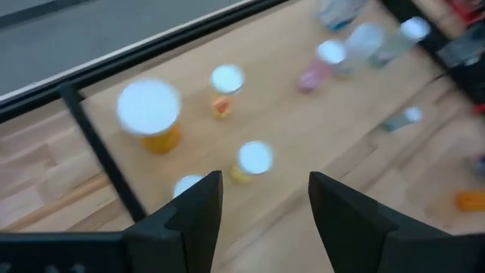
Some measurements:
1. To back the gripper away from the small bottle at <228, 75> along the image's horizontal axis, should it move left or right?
right
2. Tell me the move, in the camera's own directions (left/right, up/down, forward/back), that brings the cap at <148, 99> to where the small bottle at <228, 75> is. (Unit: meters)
right: 0.058 / up: 0.024 / forward: 0.022
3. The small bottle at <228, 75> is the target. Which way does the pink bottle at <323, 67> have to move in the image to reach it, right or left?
left
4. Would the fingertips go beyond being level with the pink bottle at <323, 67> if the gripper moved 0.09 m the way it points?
No
